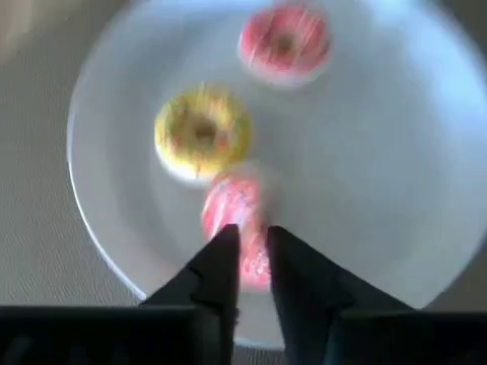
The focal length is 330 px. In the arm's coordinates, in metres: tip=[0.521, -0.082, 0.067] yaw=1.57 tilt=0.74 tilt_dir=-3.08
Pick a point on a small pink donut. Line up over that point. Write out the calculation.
Small pink donut: at (232, 201)
Going straight down, the gripper lands at: (258, 258)
Offset right in the picture ≈ -0.011 m
Offset up in the picture ≈ 0.024 m
Picture right, in the arm's axes = (cos(yaw), sin(yaw)) = (cos(1.57), sin(1.57)) = (0.001, 1.000)
Picture up, in the arm's axes = (-sin(yaw), cos(yaw)) = (-1.000, 0.001)
Move = offset right × picture right + offset up × picture up = -0.011 × (0.001, 1.000) + 0.024 × (-1.000, 0.001) = (-0.024, -0.011) m
Target = tip + move = (0.521, -0.082) + (-0.024, -0.011) = (0.497, -0.093) m
Length of the move = √((-0.024)² + (-0.011)²) = 0.026 m
Lined up before the move (within 0.02 m)? 0.026 ≥ 0.02, so no
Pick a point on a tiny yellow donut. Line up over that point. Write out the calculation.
Tiny yellow donut: at (203, 132)
Going straight down, the gripper lands at: (258, 258)
Offset right in the picture ≈ -0.024 m
Offset up in the picture ≈ 0.059 m
Picture right, in the arm's axes = (cos(yaw), sin(yaw)) = (cos(1.57), sin(1.57)) = (0.001, 1.000)
Picture up, in the arm's axes = (-sin(yaw), cos(yaw)) = (-1.000, 0.001)
Move = offset right × picture right + offset up × picture up = -0.024 × (0.001, 1.000) + 0.059 × (-1.000, 0.001) = (-0.059, -0.024) m
Target = tip + move = (0.521, -0.082) + (-0.059, -0.024) = (0.462, -0.106) m
Length of the move = √((-0.059)² + (-0.024)²) = 0.064 m
Lined up before the move (within 0.02 m)? 0.064 ≥ 0.02, so no
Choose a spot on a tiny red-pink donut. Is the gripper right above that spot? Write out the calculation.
Tiny red-pink donut: at (291, 20)
Going straight down, the gripper lands at: (258, 258)
Offset right in the picture ≈ 0.021 m
Offset up in the picture ≈ 0.122 m
Picture right, in the arm's axes = (cos(yaw), sin(yaw)) = (cos(1.57), sin(1.57)) = (0.001, 1.000)
Picture up, in the arm's axes = (-sin(yaw), cos(yaw)) = (-1.000, 0.001)
Move = offset right × picture right + offset up × picture up = 0.021 × (0.001, 1.000) + 0.122 × (-1.000, 0.001) = (-0.122, 0.021) m
Target = tip + move = (0.521, -0.082) + (-0.122, 0.021) = (0.399, -0.061) m
Length of the move = √((-0.122)² + 0.021²) = 0.124 m
Lined up (within 0.02 m)? 0.124 ≥ 0.02, so no
